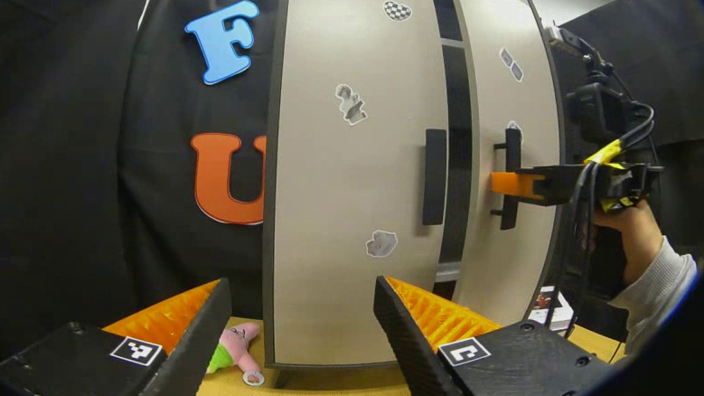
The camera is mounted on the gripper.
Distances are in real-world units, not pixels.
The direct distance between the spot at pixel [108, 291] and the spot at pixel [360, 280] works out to 74.7cm.
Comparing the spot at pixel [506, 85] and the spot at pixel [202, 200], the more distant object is the spot at pixel [202, 200].
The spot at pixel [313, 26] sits 33.5cm from the camera.
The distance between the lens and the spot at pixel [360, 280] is 40.2cm.
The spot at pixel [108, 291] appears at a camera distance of 58.1cm.
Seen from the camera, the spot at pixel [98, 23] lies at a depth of 40.0cm.
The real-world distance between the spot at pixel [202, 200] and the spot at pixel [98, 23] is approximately 67.5cm.
